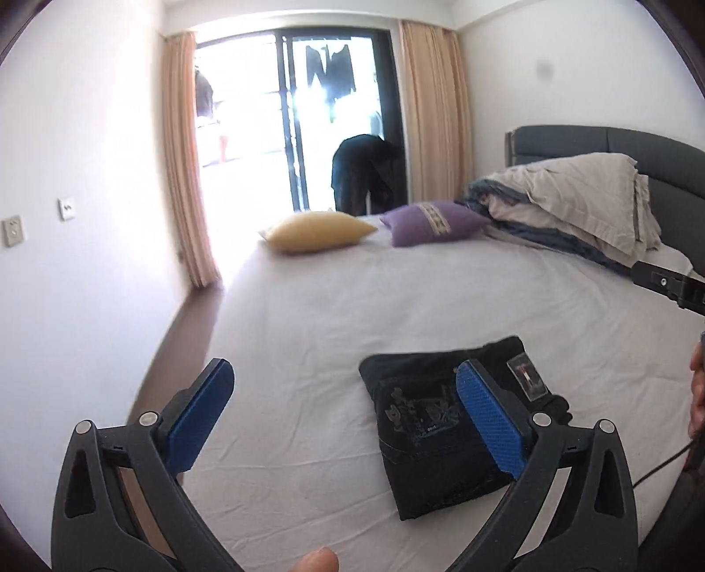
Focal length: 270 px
point (208, 144) camera range ... 263 cm
true distance point (208, 144) to point (455, 78) ... 294 cm
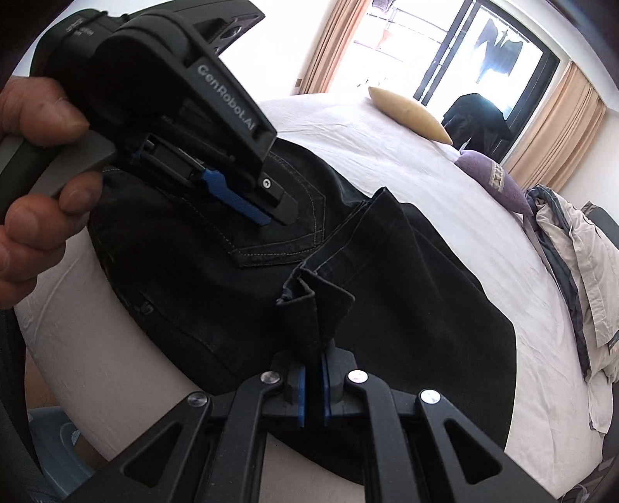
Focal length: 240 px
point (203, 304) camera range ... 15 cm
true distance point (120, 299) to point (203, 304) ... 7 cm
